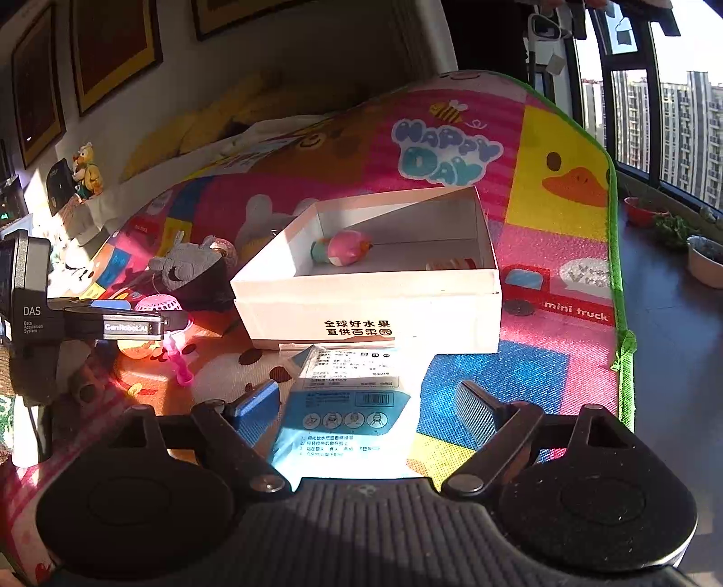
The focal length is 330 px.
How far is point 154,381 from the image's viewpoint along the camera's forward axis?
10.26 inches

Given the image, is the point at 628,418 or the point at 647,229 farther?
the point at 647,229

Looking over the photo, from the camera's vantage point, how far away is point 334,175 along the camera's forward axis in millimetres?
430

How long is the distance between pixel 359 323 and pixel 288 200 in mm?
287

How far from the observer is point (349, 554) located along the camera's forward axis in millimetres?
38

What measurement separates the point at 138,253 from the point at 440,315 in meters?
0.650

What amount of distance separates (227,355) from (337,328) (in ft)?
0.362

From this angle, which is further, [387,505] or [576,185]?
[576,185]

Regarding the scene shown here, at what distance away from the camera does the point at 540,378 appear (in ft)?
0.652

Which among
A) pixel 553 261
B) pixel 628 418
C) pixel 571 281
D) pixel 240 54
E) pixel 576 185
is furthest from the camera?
pixel 240 54

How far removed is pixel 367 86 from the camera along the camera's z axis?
3.333 ft

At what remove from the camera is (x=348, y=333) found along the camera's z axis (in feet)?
0.795

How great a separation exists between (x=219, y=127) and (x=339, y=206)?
0.927 m

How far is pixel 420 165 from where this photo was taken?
40.4 centimetres

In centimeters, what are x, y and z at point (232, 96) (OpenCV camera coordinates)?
(-46.3, -72.5, 95.0)

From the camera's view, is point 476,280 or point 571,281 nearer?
point 476,280

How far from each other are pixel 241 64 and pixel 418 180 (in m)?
1.159

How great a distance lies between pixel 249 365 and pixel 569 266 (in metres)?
0.322

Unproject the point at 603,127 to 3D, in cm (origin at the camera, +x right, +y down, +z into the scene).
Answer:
(220.2, -163.9, 222.0)

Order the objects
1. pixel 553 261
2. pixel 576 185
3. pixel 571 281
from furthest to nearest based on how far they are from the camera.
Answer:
pixel 576 185 > pixel 553 261 > pixel 571 281

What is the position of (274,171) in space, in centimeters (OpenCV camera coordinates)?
(-13.4, -19.5, 45.8)

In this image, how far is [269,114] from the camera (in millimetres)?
945

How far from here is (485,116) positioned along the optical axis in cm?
38.8
